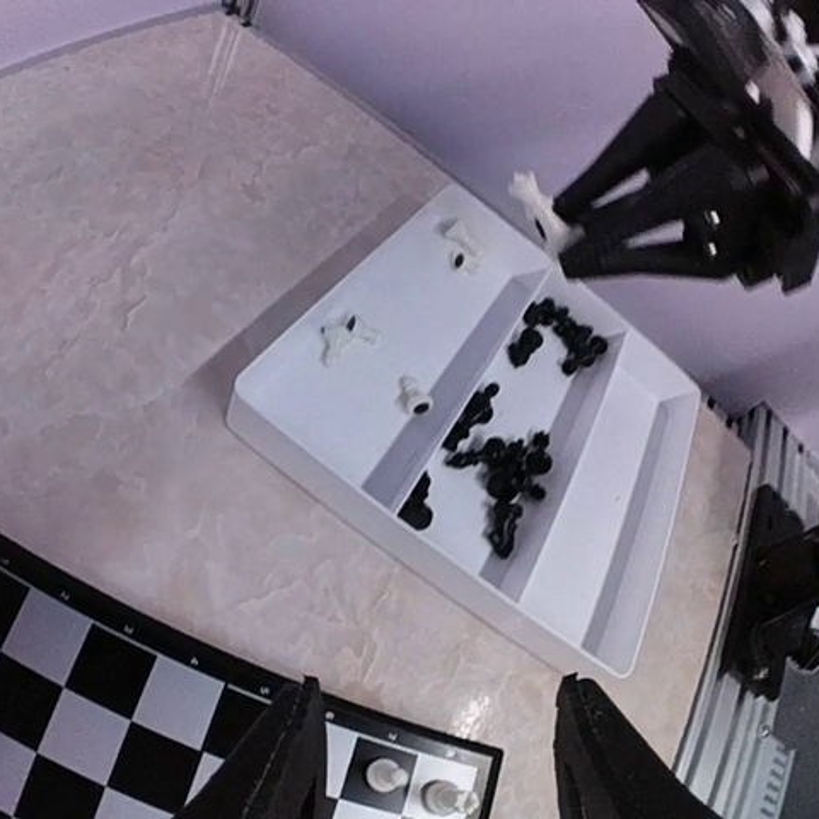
Relative to where the hand is now, is the white pawn seen at [386, 777] left or right? Answer: Left.
Report the white pawn seen at [386, 777]'s offset above or below the gripper's aim line in the tool frame. I need it in cm. Answer: 16.4 cm down.
How far does the hand have to reach forward to get level with the white pawn seen at [386, 777] in cm? Answer: ~7.8 cm.
